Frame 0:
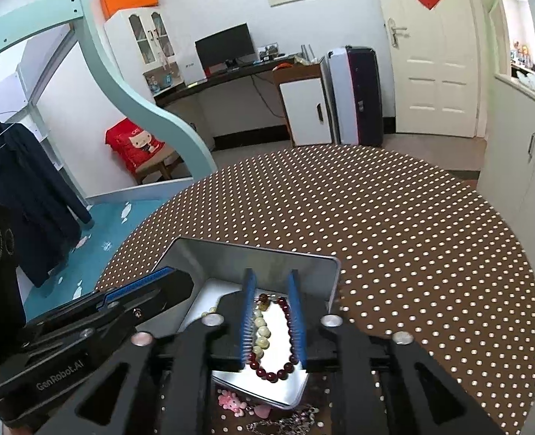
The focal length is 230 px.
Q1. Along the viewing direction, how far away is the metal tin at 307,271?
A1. 157 millimetres

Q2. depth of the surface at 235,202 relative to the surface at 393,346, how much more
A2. 273 millimetres

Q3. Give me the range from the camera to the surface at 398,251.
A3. 200 millimetres

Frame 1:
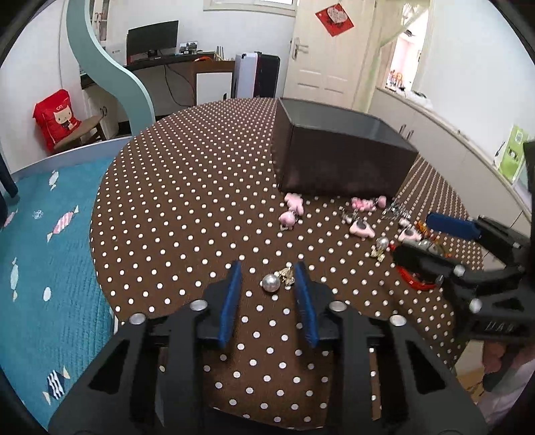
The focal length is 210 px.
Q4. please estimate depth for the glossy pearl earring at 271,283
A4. 121 millimetres

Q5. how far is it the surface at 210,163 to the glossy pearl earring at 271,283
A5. 151 millimetres

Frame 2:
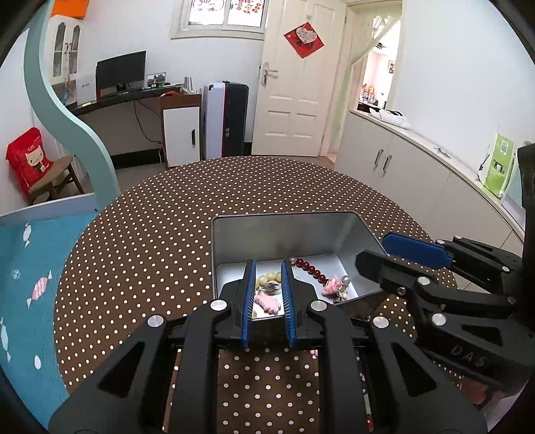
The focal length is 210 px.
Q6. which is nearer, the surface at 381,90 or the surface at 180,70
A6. the surface at 180,70

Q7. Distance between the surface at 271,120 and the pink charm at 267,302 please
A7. 2072 millimetres

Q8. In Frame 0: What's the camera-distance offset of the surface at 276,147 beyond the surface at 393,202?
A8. 1859 millimetres

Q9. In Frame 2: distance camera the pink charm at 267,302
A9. 178 millimetres

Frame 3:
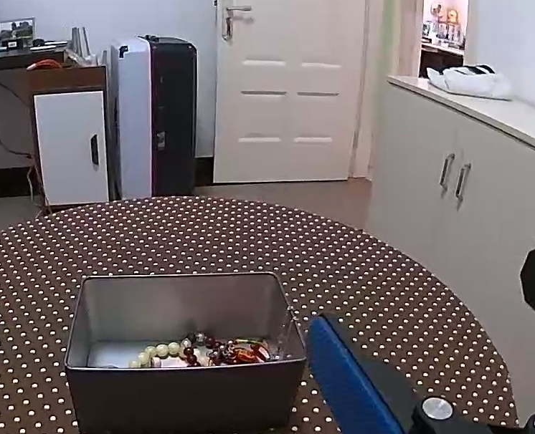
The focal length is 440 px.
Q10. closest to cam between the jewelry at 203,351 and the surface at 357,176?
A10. the jewelry at 203,351

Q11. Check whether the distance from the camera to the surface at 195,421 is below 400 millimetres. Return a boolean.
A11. true

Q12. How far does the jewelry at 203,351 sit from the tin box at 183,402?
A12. 88 millimetres

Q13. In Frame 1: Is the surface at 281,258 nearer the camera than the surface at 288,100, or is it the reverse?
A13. the surface at 281,258

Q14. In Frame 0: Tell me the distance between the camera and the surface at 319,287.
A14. 159 millimetres

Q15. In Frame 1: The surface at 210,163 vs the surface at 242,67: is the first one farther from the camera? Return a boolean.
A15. false

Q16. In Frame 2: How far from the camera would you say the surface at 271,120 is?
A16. 1960 millimetres

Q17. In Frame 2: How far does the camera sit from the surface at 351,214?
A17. 198 millimetres

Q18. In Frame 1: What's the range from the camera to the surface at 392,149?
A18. 162 millimetres

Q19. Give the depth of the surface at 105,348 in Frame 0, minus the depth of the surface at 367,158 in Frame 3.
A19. -2533 millimetres

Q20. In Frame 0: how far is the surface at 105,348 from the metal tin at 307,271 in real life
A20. 131 millimetres

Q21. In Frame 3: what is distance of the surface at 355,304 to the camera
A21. 413 millimetres

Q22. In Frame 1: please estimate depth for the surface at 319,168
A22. 175 millimetres

